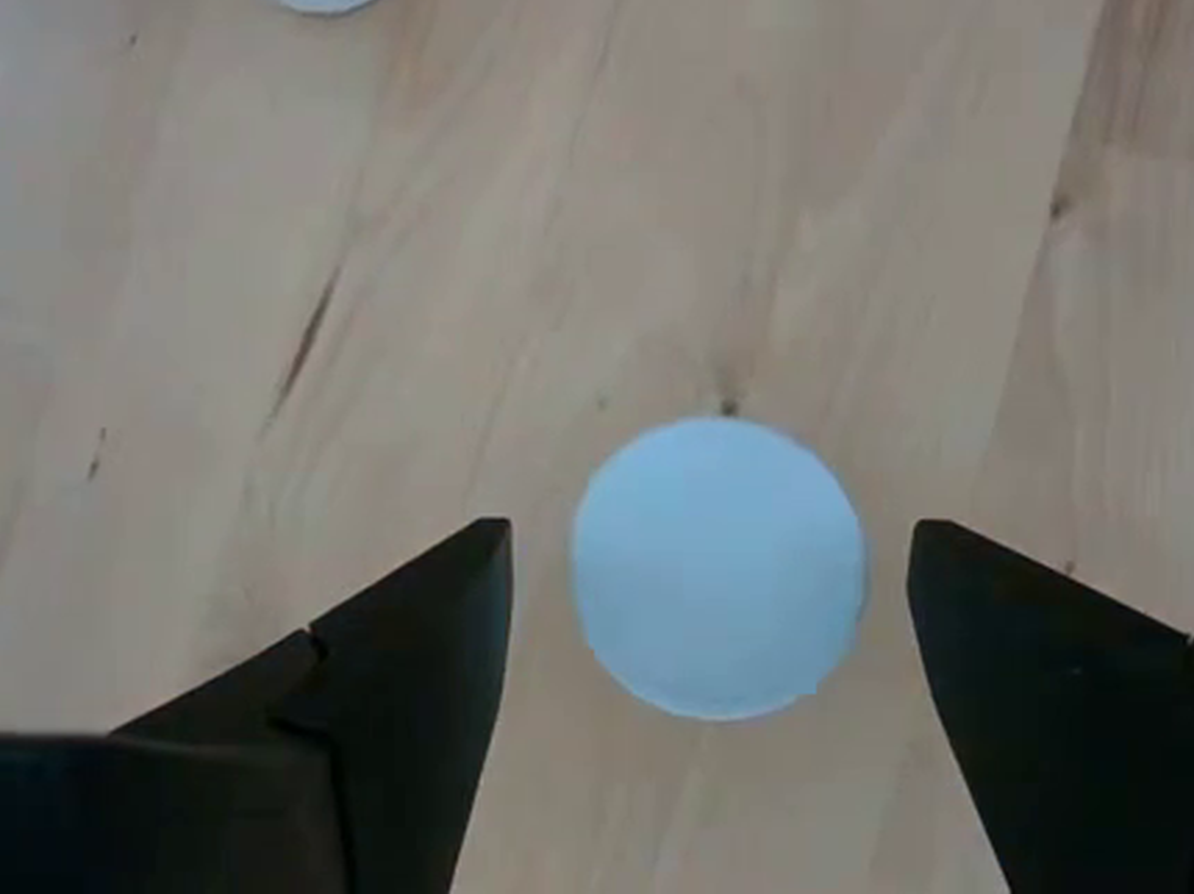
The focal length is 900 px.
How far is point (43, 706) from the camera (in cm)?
18.4
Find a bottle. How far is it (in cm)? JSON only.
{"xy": [717, 570], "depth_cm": 10.3}
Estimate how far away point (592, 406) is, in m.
0.178
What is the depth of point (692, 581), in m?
0.103
